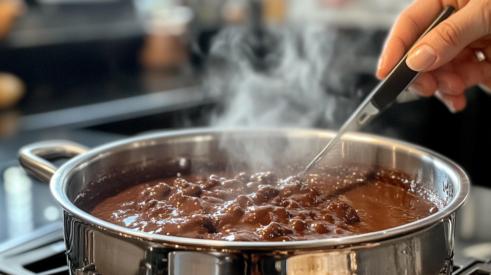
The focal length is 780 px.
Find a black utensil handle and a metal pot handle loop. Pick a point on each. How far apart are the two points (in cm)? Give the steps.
Black utensil handle: pixel (402, 70), depth ≈ 54.2 cm
Metal pot handle loop: pixel (45, 153), depth ≈ 58.0 cm
Gap across the image ≈ 26.5 cm
Depth gap = 58.0 - 54.2 = 3.8 cm
Straight-line distance = sqrt(gap across the image^2 + depth gap^2) = sqrt(26.5^2 + 3.8^2) = 26.8 cm
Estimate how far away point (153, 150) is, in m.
0.621
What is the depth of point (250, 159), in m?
0.647
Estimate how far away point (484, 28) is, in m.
0.538
